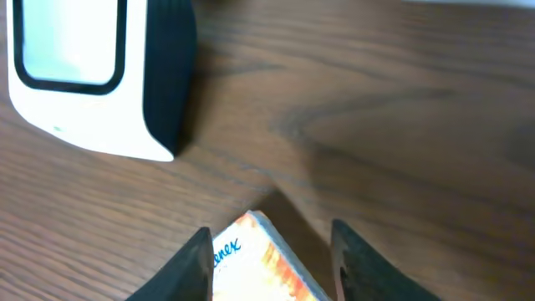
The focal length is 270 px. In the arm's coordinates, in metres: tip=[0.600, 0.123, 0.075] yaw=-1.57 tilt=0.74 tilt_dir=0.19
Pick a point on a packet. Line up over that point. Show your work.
Packet: at (260, 267)
Spot straight below the gripper: (281, 242)
Offset right in the picture: about -0.010 m
Offset up in the picture: about -0.012 m
Picture right, in the arm's axes = (cos(yaw), sin(yaw)) = (cos(-1.57), sin(-1.57)) = (0.001, -1.000)
Picture up, in the arm's axes = (-sin(yaw), cos(yaw)) = (1.000, 0.001)
Move = offset right * picture right + offset up * picture up = -0.010 * (0.001, -1.000) + (-0.012) * (1.000, 0.001) = (-0.012, 0.010) m
Goal = tip + move = (0.600, 0.123) + (-0.012, 0.010) = (0.588, 0.133) m
Distance to move = sqrt((-0.012)^2 + 0.010^2) = 0.016 m
Lined up already (within 0.02 m)? 0.016 < 0.02, so yes
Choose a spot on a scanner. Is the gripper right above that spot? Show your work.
Scanner: at (92, 75)
Spot straight below the gripper: (281, 242)
Offset right in the picture: about -0.090 m
Offset up in the picture: about 0.080 m
Picture right, in the arm's axes = (cos(yaw), sin(yaw)) = (cos(-1.57), sin(-1.57)) = (0.001, -1.000)
Picture up, in the arm's axes = (-sin(yaw), cos(yaw)) = (1.000, 0.001)
Move = offset right * picture right + offset up * picture up = -0.090 * (0.001, -1.000) + 0.080 * (1.000, 0.001) = (0.080, 0.090) m
Goal = tip + move = (0.600, 0.123) + (0.080, 0.090) = (0.680, 0.213) m
Distance to move = sqrt(0.080^2 + 0.090^2) = 0.120 m
Lined up (within 0.02 m)? 0.120 >= 0.02, so no
